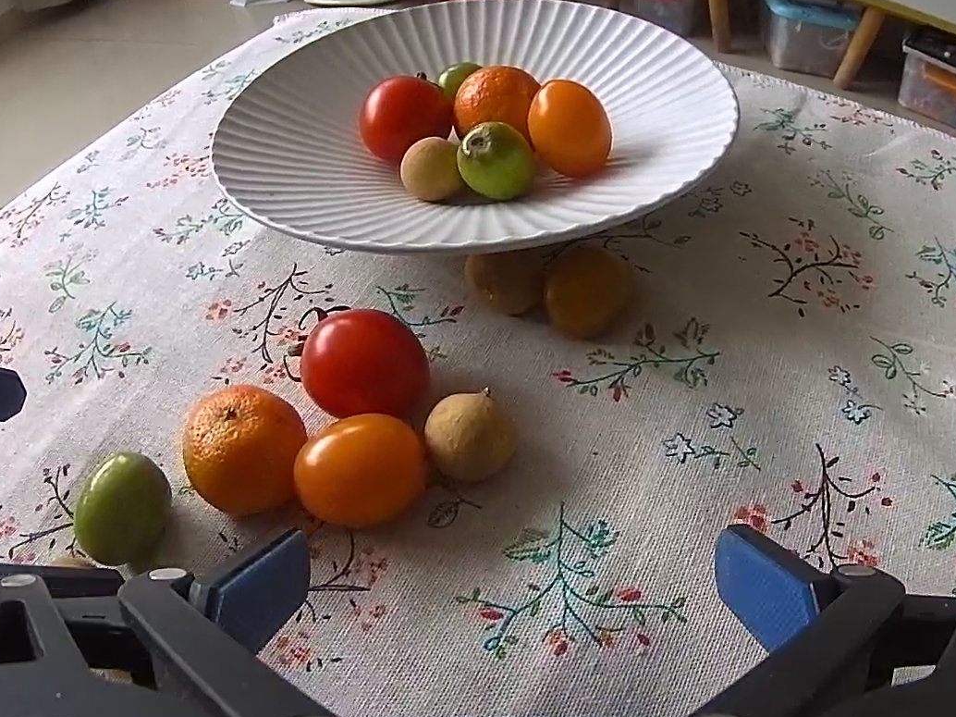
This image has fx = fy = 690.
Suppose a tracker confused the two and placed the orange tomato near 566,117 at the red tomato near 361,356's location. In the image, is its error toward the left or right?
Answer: Left.
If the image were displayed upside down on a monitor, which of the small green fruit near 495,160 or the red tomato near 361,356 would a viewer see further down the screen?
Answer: The small green fruit.
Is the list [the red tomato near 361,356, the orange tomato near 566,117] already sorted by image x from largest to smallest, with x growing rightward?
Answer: No.
